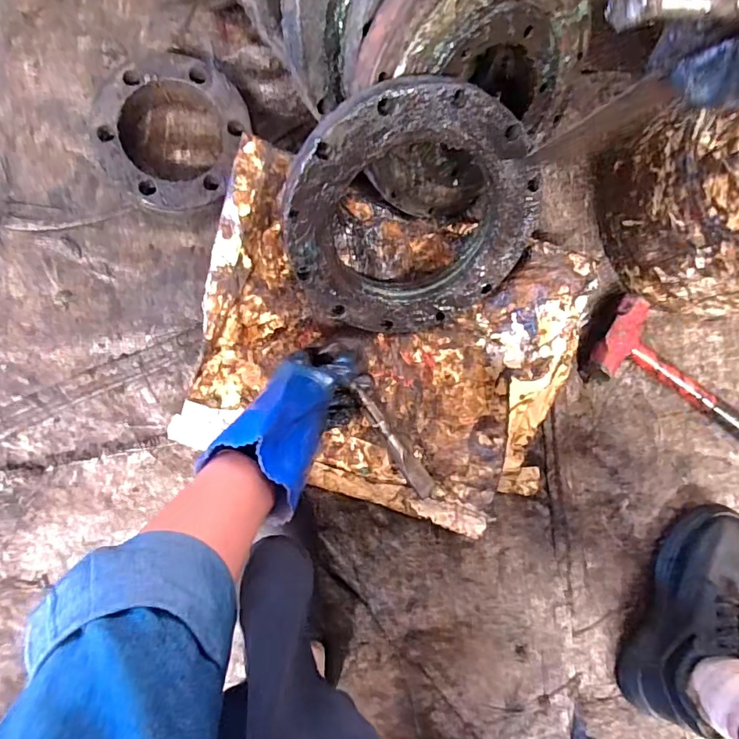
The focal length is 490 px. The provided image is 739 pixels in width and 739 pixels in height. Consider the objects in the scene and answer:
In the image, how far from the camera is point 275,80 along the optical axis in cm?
54.9

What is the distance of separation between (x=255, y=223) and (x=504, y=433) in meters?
0.35

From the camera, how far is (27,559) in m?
0.53

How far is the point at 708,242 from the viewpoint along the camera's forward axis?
481mm

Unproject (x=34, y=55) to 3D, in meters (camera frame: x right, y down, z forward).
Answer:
(-0.347, -0.325, 0.505)

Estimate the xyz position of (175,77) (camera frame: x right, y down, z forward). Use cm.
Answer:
(-19.6, -29.5, 49.2)

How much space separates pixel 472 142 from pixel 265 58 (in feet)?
0.91

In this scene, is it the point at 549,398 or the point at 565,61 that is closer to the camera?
the point at 565,61

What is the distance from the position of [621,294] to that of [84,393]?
63.1cm

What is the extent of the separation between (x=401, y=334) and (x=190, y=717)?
0.44 metres

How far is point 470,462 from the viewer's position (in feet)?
1.85

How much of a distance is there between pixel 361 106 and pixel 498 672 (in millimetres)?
639

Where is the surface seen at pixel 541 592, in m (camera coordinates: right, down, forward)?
(0.213, 0.276, 0.602)

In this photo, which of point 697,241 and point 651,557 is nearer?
point 697,241

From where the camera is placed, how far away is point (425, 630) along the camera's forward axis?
57.8 centimetres

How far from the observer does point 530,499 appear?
23.83 inches

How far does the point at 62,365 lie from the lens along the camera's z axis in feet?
1.71

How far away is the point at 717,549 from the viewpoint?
58.5 centimetres

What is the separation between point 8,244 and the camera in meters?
0.50

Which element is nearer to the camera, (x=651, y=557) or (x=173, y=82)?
(x=173, y=82)

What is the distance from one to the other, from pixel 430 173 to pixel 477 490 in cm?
35.5
